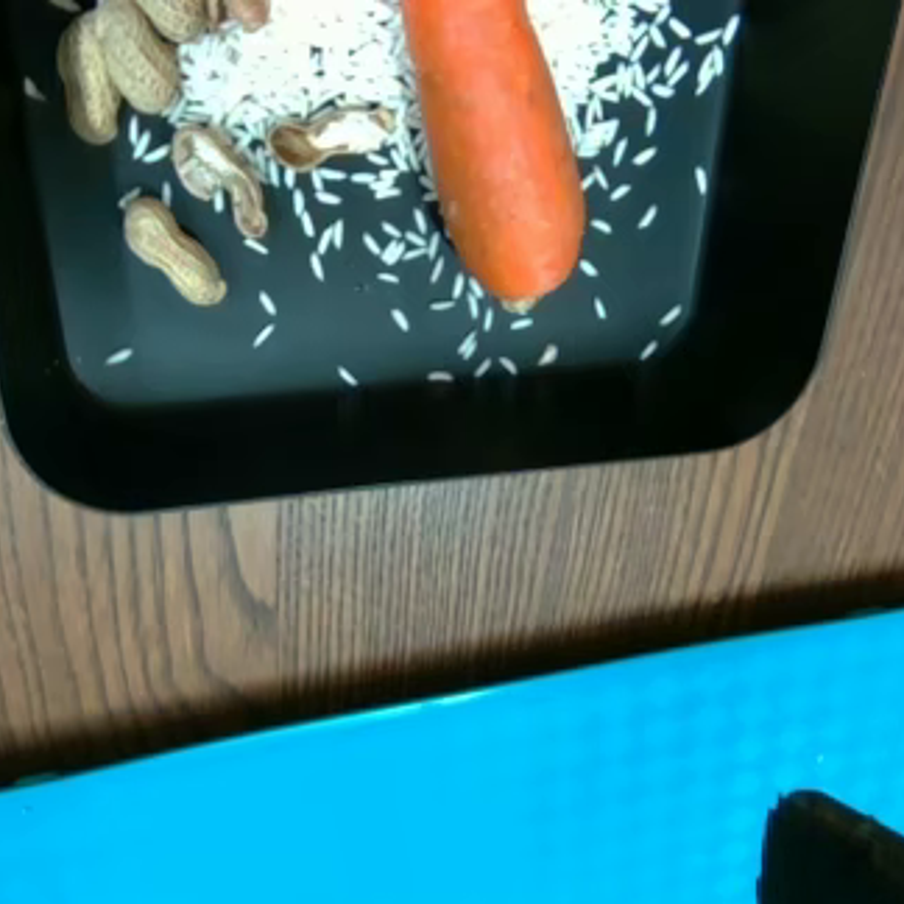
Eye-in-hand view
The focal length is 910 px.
> left or right for the black tray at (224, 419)
left
> Please report the up or down distance, in the wrist camera image, between the gripper's pointing line and the carrot. Use centimeters.
up 6.0 centimetres
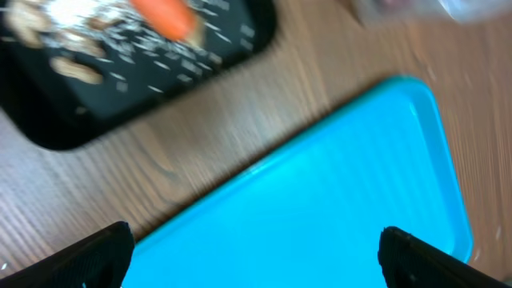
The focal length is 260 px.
> left or right for the carrot
left
> Please report the up or down distance, in the wrist camera image, between the gripper's pointing line and the black tray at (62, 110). Use centimeters.
up 1.0 centimetres
